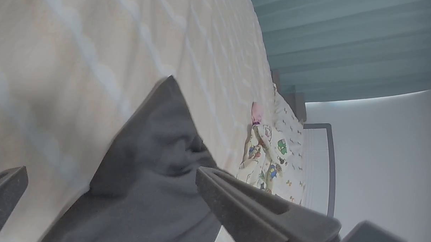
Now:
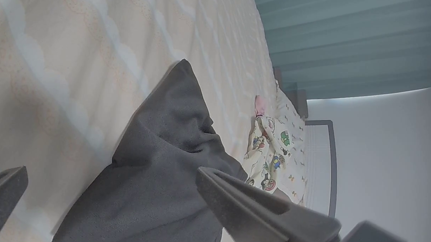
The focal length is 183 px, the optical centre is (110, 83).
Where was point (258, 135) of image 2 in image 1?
[254, 144]
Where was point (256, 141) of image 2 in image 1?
[252, 150]
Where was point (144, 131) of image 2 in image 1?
[124, 157]
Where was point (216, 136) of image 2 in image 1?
[207, 154]
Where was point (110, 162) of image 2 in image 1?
[86, 190]
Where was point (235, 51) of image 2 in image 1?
[231, 58]
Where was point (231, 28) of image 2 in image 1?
[227, 34]
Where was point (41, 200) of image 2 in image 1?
[13, 229]
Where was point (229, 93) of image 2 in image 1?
[223, 104]
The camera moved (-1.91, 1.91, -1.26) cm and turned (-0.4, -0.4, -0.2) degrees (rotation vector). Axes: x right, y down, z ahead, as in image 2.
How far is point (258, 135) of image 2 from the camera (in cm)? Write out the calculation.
Same point in image 1: (254, 144)
Lens distortion: too large to triangulate
Depth: about 43.4 cm
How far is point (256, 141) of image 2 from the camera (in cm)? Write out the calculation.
Same point in image 1: (252, 150)
Lens distortion: too large to triangulate
Depth: about 42.5 cm
